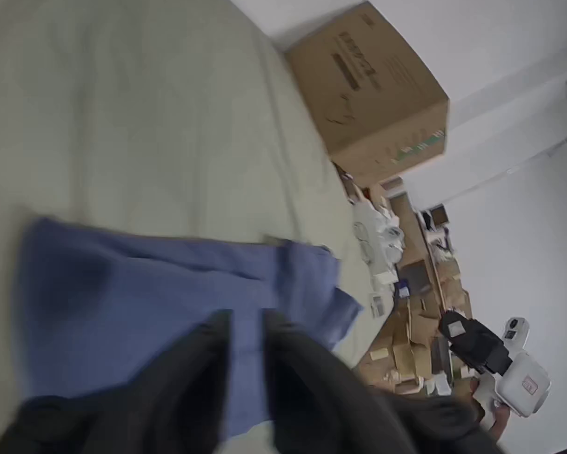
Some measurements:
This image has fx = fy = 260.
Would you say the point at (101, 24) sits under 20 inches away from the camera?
yes
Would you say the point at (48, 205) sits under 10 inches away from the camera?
yes
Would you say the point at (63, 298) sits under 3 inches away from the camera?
no
